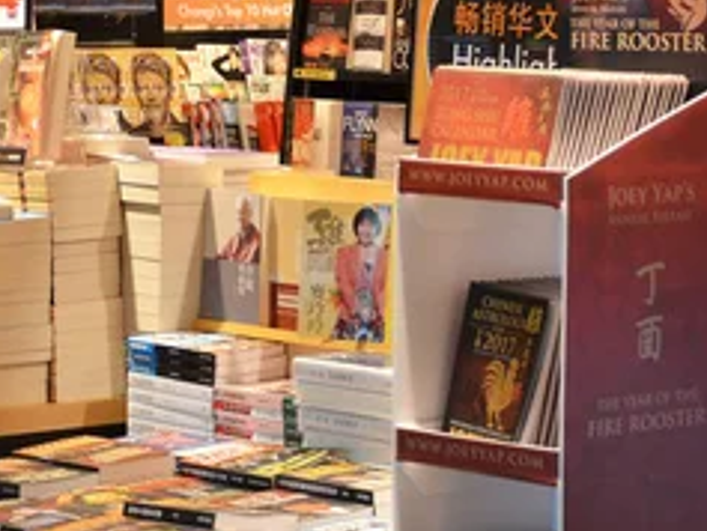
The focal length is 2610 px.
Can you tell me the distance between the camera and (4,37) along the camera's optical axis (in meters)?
5.17

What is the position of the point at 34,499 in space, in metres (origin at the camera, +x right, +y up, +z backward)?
(-0.48, -0.36, -3.98)

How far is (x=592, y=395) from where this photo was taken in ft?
11.0

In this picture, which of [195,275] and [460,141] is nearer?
[460,141]

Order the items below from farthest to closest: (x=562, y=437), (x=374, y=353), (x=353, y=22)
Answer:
(x=353, y=22) > (x=374, y=353) > (x=562, y=437)

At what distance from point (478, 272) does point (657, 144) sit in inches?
13.3

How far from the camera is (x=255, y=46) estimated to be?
9107 mm

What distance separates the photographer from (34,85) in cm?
509

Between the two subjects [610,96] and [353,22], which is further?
[353,22]

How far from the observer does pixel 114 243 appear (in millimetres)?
5029

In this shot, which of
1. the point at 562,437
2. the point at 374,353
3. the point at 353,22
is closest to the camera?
the point at 562,437

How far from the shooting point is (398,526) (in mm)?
3519

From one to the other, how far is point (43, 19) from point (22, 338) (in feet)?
13.3

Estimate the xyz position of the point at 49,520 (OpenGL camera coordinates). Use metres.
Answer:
(-0.44, -0.37, -3.77)

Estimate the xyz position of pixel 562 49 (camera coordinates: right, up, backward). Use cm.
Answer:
(30, 31, -375)

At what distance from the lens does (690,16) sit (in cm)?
357

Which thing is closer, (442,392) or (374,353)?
(442,392)

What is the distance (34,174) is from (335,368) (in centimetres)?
110

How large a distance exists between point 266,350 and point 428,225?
1.16 metres

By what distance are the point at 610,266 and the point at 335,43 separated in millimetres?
2555

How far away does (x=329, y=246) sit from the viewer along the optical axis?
15.1ft

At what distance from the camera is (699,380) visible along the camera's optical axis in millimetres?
3493

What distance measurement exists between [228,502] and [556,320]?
0.64 m
